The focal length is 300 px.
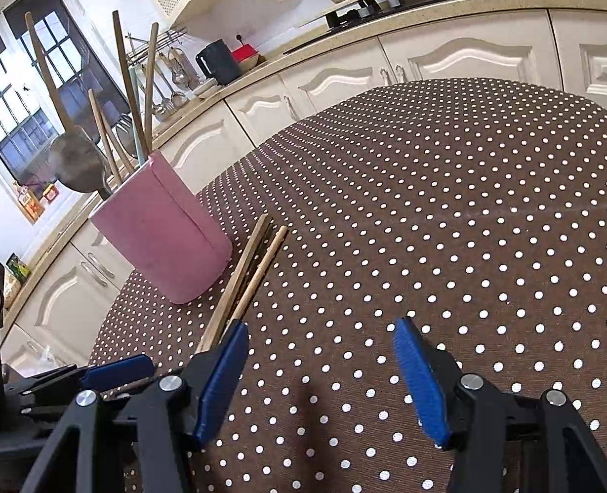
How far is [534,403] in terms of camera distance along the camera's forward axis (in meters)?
0.058

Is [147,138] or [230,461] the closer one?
[230,461]

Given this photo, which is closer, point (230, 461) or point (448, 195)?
point (230, 461)

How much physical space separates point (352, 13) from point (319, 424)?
3.222ft

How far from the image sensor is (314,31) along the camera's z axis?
1177 millimetres

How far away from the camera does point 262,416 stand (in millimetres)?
131

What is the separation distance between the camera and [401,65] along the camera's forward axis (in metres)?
0.596

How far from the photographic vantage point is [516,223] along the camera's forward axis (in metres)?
0.130

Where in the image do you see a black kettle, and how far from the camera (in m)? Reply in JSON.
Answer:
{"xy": [216, 59], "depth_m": 1.219}

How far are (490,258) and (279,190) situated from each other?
0.691ft

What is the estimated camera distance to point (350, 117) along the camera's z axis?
34.9cm

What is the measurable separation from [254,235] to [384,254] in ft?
0.370

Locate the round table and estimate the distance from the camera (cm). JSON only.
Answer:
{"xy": [467, 198], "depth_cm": 16.1}

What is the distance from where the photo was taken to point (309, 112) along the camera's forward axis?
3.051 ft

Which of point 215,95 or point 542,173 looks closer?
point 542,173

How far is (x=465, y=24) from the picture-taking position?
41.7 centimetres

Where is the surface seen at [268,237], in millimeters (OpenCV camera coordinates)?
(-28, -7, 241)

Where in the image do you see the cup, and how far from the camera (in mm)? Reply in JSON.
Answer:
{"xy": [167, 233], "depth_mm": 209}

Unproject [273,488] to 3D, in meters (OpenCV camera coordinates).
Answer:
(-0.015, 0.104, 0.100)

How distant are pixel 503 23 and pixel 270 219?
1.861 ft
